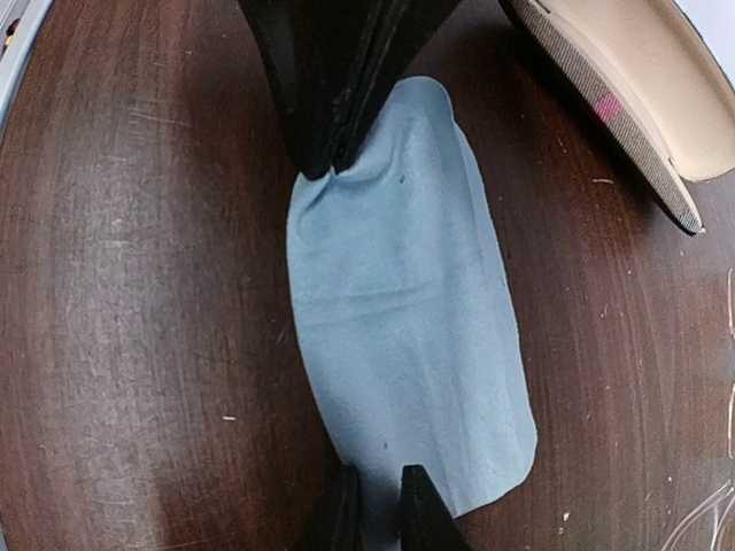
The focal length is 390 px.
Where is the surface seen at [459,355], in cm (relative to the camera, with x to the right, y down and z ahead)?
(2.5, 2.4, 11.0)

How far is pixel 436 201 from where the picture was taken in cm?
11.5

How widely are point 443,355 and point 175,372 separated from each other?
0.073m

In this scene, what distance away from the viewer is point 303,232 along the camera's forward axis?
0.102 meters

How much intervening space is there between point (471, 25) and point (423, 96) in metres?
0.073

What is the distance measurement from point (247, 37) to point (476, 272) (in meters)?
0.110

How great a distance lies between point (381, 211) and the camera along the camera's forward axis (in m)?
0.108

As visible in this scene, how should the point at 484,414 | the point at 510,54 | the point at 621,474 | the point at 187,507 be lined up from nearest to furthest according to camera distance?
the point at 187,507
the point at 484,414
the point at 621,474
the point at 510,54

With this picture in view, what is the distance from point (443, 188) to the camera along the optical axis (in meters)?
0.117

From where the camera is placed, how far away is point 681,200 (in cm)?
13.6

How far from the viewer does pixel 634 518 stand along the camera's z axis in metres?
0.131

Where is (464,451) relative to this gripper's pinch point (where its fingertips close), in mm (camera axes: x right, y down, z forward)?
(26, 0, 15)

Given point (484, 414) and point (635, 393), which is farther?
point (635, 393)

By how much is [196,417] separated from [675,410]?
0.220 metres

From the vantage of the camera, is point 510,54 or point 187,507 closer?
point 187,507

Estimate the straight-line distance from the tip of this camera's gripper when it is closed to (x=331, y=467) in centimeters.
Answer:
1.3

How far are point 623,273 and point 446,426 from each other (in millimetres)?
114

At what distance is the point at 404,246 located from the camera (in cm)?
10.9

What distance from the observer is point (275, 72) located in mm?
85

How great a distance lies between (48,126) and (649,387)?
0.848ft

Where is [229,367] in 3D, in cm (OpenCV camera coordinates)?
(-3.6, 2.4, 9.1)

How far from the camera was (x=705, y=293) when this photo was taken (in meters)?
0.190

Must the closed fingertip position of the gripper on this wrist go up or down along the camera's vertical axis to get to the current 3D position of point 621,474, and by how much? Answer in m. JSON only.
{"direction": "down", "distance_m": 0.035}

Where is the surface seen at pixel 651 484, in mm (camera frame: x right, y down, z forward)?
(139, 106, 139)

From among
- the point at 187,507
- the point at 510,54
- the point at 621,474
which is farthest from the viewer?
the point at 510,54

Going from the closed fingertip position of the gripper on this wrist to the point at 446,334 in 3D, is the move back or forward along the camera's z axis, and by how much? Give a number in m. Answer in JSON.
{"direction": "forward", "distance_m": 0.017}

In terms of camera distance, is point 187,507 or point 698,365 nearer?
point 187,507
